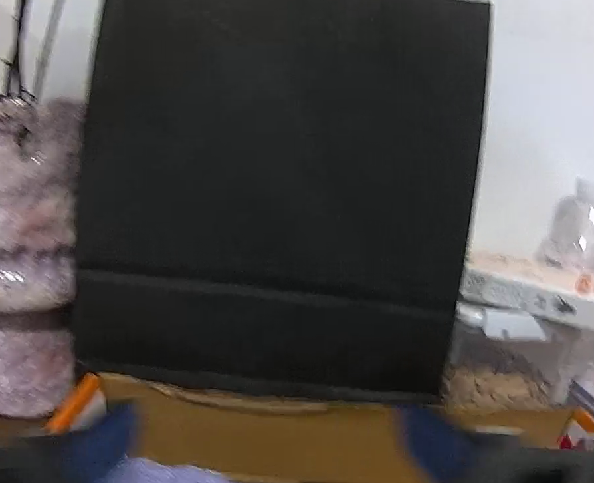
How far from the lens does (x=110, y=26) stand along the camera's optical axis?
281mm

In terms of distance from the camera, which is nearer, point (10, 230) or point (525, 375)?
point (10, 230)

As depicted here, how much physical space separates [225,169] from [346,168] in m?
0.073

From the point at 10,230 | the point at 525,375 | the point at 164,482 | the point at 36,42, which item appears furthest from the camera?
the point at 36,42

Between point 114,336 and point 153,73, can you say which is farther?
point 114,336

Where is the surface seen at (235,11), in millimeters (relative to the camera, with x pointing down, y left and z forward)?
(-143, 36, 283)

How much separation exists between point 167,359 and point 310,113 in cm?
18.3

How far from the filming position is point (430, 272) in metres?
0.303

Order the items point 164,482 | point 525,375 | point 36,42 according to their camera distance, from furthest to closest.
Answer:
point 36,42, point 525,375, point 164,482

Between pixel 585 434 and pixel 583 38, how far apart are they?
1.135ft

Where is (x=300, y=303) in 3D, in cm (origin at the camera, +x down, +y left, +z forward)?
(3.8, -0.2, 31.0)

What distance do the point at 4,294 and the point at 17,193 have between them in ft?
0.227

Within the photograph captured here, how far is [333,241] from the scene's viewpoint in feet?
0.997

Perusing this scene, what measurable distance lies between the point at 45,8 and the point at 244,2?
0.730 ft

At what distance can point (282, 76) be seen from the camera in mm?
289

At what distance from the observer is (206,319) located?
311 mm

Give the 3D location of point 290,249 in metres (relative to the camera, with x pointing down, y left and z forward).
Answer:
(0.005, 0.004, 0.305)

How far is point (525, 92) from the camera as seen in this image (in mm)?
396

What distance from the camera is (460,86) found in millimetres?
279

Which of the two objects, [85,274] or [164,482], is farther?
[85,274]

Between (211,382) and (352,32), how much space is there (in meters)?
0.239

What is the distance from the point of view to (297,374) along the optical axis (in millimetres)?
318

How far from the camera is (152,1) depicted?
0.280 m
